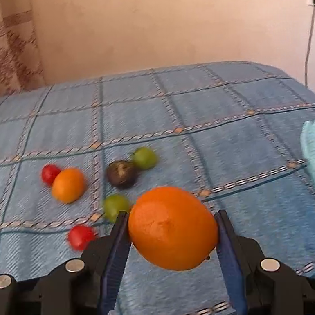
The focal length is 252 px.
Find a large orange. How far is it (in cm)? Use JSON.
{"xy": [173, 228], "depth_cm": 9.8}
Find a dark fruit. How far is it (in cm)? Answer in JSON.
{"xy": [122, 174], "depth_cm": 28.1}
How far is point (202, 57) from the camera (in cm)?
123.0
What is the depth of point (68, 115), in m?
0.42
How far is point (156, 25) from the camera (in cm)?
108.4
